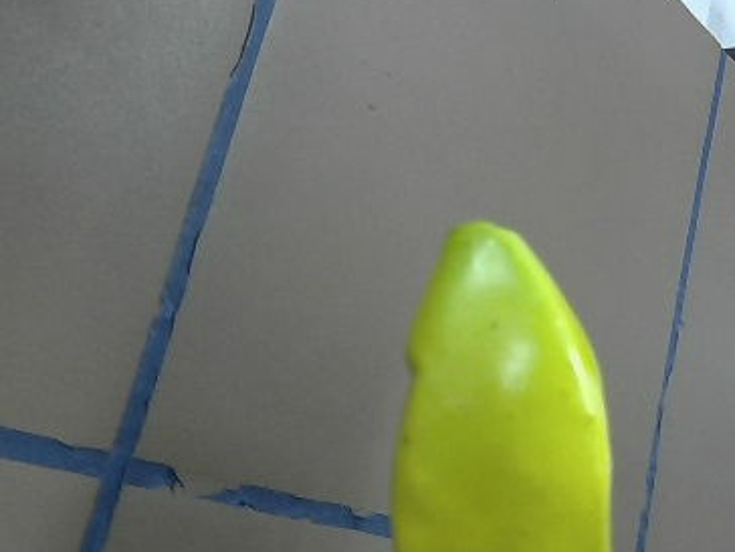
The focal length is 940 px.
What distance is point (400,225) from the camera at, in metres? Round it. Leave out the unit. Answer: 0.47
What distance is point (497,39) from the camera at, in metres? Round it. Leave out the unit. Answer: 0.52
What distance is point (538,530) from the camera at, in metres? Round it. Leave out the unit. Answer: 0.16
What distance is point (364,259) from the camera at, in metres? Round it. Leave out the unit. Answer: 0.45
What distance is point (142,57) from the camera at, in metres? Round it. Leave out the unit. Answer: 0.37
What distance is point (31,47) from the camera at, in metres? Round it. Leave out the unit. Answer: 0.34
